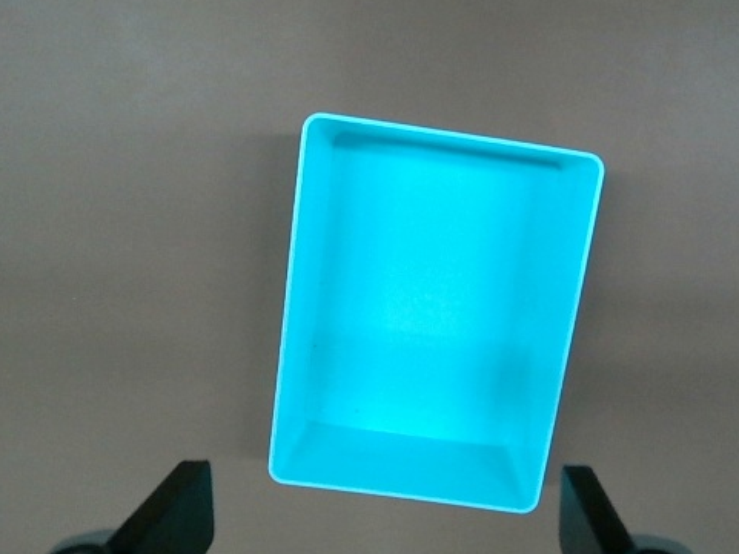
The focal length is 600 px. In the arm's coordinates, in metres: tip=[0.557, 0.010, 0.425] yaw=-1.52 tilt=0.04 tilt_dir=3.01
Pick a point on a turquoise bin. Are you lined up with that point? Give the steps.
Turquoise bin: at (443, 243)
Spot straight below the gripper: (418, 255)
Gap right in the picture ≈ 0.024 m
Gap up in the picture ≈ 0.011 m
Picture right, in the arm's axes = (cos(yaw), sin(yaw)) = (cos(-1.52), sin(-1.52)) = (0.051, -0.999)
Picture up, in the arm's axes = (-sin(yaw), cos(yaw)) = (0.999, 0.051)
Move = gap right × picture right + gap up × picture up = 0.024 × (0.051, -0.999) + 0.011 × (0.999, 0.051) = (0.012, -0.023) m
Goal = tip + move = (0.557, 0.010) + (0.012, -0.023) = (0.569, -0.013) m
Distance to move = √(0.012² + (-0.023)²) = 0.026 m
Lined up (within 0.02 m)? 0.026 ≥ 0.02, so no
